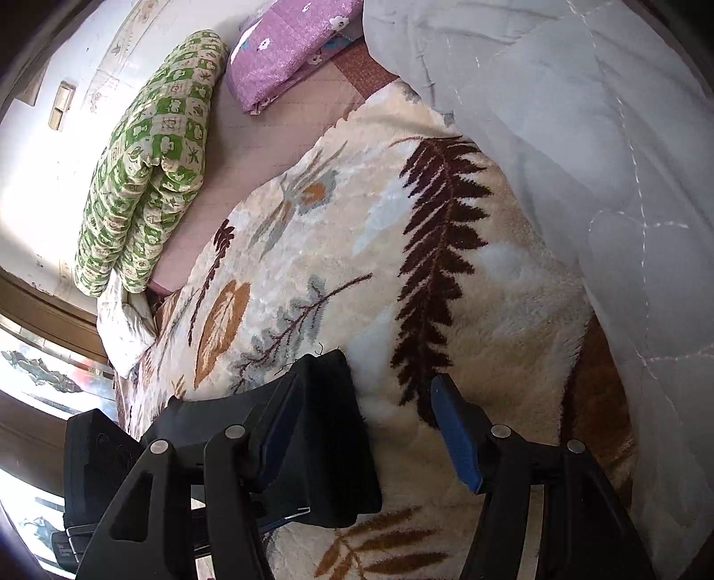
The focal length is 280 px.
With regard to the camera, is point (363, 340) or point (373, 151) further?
point (373, 151)

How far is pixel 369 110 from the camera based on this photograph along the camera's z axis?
0.900 feet

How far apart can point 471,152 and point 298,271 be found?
0.559 ft

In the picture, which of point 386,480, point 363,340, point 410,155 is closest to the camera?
point 386,480

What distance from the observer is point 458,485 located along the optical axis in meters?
0.10

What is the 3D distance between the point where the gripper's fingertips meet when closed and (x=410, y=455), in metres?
0.04

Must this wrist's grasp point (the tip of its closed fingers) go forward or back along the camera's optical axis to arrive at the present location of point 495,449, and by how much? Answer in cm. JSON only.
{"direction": "back", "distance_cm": 6.1}

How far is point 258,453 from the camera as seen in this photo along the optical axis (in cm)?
6.8

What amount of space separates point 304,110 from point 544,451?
0.42 metres

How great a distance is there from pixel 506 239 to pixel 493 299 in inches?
1.38

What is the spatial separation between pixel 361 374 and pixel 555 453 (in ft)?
0.38

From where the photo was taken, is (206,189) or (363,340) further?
(206,189)

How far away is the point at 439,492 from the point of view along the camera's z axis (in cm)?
10.6

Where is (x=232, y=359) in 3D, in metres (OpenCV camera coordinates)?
(-0.140, 0.056, 0.263)

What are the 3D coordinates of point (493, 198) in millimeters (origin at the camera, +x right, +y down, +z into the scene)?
(77, -65, 142)

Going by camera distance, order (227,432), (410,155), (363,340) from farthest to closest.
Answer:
1. (410,155)
2. (363,340)
3. (227,432)

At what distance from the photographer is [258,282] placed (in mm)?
283

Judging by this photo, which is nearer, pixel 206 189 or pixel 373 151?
pixel 373 151

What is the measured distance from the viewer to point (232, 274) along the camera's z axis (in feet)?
1.14

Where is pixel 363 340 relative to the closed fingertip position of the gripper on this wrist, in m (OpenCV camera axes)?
(-0.001, -0.016, 0.038)

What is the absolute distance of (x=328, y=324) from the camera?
0.626 ft

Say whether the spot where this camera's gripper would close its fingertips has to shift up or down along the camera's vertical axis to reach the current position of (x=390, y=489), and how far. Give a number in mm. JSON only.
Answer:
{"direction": "down", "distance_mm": 59}

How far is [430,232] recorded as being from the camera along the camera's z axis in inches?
6.42

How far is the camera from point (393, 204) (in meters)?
0.19

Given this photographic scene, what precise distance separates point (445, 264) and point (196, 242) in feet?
1.67

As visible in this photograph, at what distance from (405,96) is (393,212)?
0.517 feet

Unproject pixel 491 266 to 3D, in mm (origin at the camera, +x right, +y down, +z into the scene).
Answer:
(67, -22, 133)
